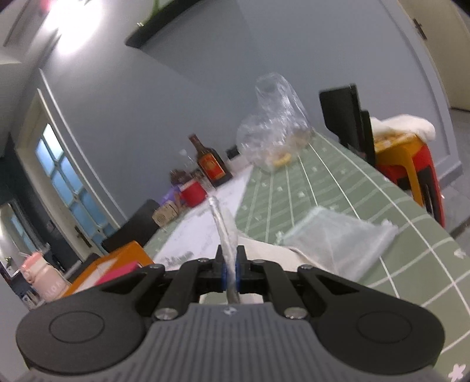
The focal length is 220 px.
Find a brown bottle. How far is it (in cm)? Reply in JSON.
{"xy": [213, 166], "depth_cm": 90.6}
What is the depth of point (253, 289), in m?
0.09
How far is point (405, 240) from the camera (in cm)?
16.9
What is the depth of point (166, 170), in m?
1.15
